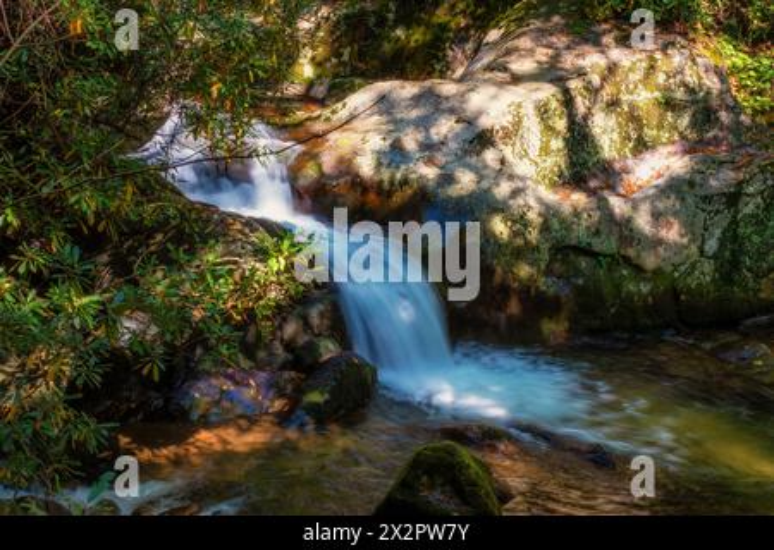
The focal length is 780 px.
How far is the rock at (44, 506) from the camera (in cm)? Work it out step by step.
Edges: (12, 509), (71, 511)
Actual span ≈ 30.7 cm
Apparent span = √((71 - 12)² + (511 - 509)²) = 59 px
Distance from the camera = focal length × actual span / apparent span = 780 × 30.7 / 59 = 405.9 cm
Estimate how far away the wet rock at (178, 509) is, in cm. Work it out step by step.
Edges: (163, 511), (198, 511)
Actual span ≈ 22.3 cm
Apparent span = 198 - 163 = 35 px
Distance from the camera = focal length × actual span / apparent span = 780 × 22.3 / 35 = 497.0 cm
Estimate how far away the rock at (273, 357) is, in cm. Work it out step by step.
Edges: (255, 355), (290, 355)
Actual span ≈ 31.8 cm
Apparent span = 290 - 255 = 35 px
Distance from the camera = focal length × actual span / apparent span = 780 × 31.8 / 35 = 708.7 cm
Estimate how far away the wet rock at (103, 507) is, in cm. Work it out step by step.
Edges: (85, 510), (120, 510)
Actual span ≈ 21.4 cm
Apparent span = 120 - 85 = 35 px
Distance from the camera = focal length × actual span / apparent span = 780 × 21.4 / 35 = 476.9 cm
